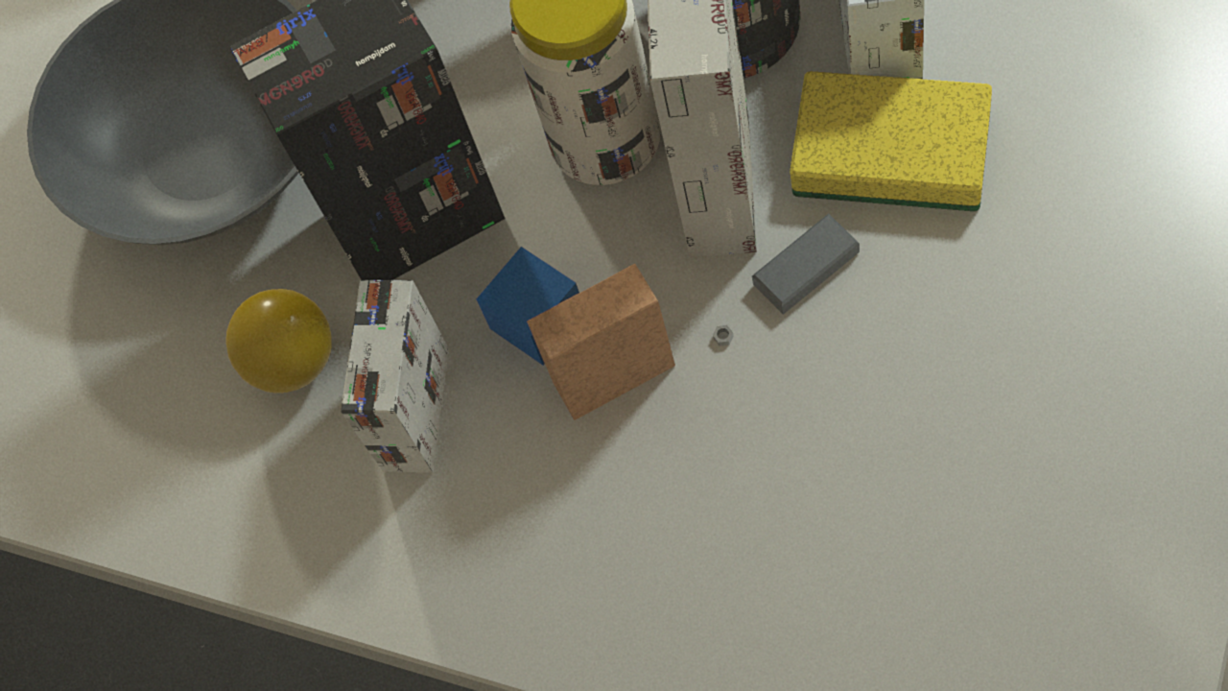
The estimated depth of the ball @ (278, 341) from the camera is 40 inches.
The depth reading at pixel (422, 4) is 45 inches.
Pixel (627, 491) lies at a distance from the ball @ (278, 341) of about 8 inches.
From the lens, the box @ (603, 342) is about 38 inches away.
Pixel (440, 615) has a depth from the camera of 39 inches.
